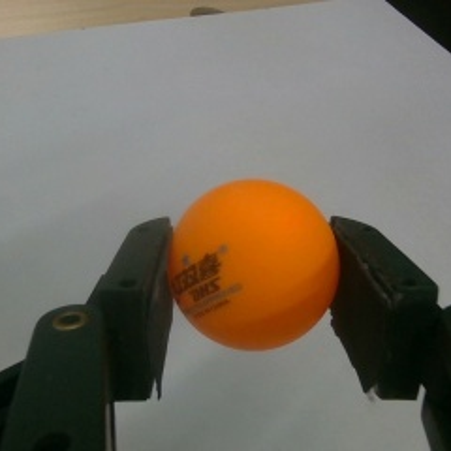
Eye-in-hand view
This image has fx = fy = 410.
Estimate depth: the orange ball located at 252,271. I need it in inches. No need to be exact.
3 in

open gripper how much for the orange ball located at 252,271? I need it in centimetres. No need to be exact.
3 cm

